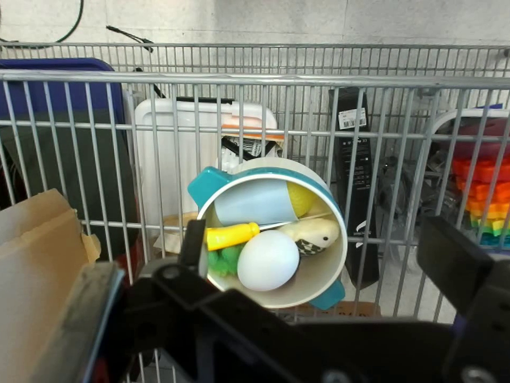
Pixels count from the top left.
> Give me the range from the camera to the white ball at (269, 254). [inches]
Roughly 11.8 inches
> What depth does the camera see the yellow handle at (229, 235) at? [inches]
Roughly 12.3 inches
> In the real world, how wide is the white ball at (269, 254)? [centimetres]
Roughly 5.3 centimetres
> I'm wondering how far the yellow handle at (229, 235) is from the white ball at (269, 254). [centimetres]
Roughly 3.6 centimetres
